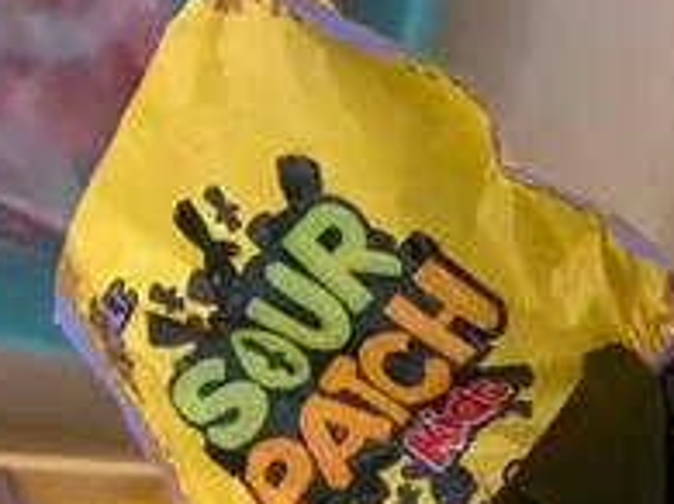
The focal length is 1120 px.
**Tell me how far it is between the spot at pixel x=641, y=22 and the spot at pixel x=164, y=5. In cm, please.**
12.2

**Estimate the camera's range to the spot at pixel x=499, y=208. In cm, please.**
10.5

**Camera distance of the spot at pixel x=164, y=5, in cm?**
27.7

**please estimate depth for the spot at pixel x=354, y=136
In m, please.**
0.108

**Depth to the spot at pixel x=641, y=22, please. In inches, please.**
11.5

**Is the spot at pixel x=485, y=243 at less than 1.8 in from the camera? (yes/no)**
No

